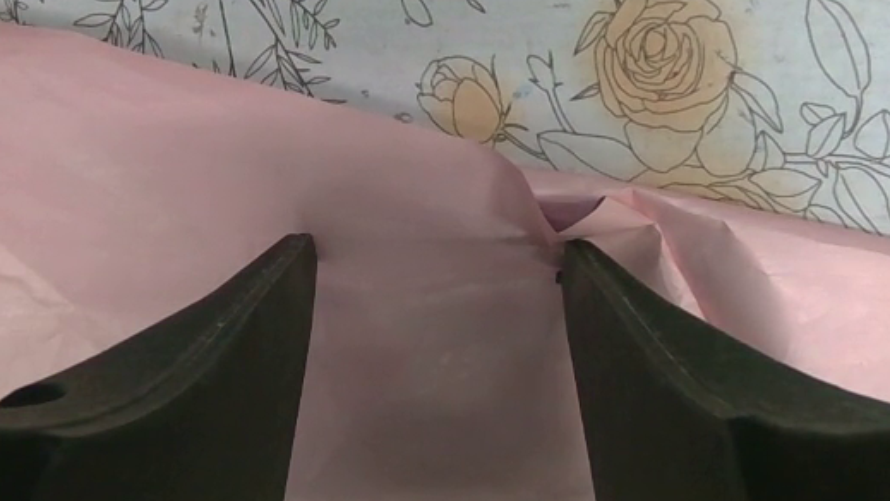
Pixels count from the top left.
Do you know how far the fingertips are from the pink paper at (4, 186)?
9.5 centimeters.
